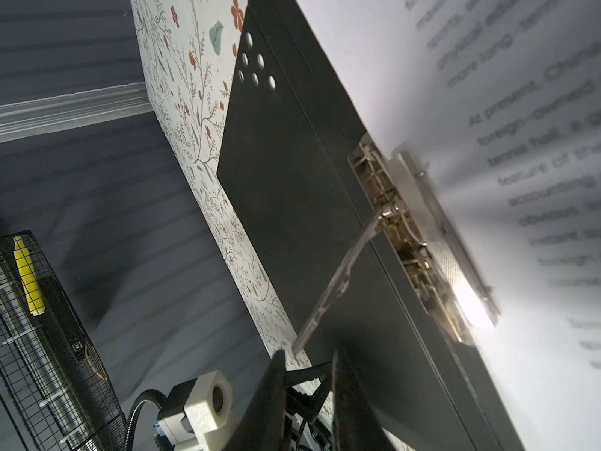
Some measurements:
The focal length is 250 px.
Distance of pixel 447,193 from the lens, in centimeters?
9.5 centimeters.
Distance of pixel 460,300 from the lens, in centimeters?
10.8 centimeters.
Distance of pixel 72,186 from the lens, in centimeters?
56.6 centimeters.
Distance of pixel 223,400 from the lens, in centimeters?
22.0 centimeters.
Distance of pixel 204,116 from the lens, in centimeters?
30.5 centimeters.
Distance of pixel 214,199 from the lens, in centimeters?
44.7 centimeters.
